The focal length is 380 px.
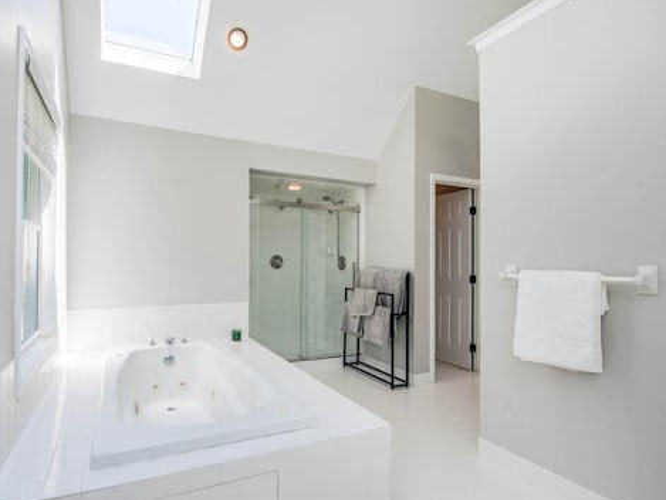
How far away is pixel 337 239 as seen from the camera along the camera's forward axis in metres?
4.20

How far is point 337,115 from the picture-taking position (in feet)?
11.2

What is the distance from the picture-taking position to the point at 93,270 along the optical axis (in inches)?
102

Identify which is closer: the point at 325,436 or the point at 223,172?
the point at 325,436

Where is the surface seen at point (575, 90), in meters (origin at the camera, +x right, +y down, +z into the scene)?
(1.16, -0.77, 1.99)

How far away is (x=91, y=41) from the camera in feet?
7.75

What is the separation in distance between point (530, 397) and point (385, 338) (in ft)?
4.81

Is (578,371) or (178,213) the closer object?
(578,371)

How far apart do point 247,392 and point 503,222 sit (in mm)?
1748

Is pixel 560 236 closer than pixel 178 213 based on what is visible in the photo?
Yes

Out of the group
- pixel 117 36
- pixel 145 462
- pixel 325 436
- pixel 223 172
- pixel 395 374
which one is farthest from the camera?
pixel 395 374

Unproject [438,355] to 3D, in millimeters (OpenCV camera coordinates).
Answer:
(1207, 1250, 4620)

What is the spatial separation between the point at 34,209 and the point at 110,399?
100cm

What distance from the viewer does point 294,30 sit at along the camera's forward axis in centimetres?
273

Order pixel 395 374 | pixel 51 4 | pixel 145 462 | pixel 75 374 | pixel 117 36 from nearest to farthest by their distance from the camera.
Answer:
pixel 145 462
pixel 51 4
pixel 75 374
pixel 117 36
pixel 395 374

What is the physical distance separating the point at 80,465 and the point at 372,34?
10.4 ft

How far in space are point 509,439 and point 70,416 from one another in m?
2.26

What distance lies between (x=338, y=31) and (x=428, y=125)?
1.23 meters

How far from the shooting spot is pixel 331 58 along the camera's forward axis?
3016mm

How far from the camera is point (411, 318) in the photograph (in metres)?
3.58

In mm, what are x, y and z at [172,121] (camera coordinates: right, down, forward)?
(-1260, -1000, 2860)

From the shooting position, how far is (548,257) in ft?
6.80

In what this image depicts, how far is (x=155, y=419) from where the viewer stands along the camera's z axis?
2230 millimetres
